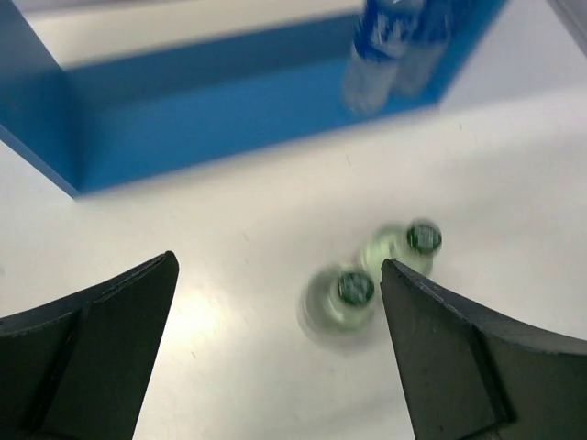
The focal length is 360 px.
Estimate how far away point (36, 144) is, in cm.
34.8
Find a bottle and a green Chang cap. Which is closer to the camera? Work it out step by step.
Bottle: at (388, 23), depth ≈ 35.3 cm
Green Chang cap: at (425, 237), depth ≈ 26.6 cm
Comparison: 26.6 < 35.3
Answer: green Chang cap
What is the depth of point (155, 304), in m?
0.128
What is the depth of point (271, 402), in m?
0.370
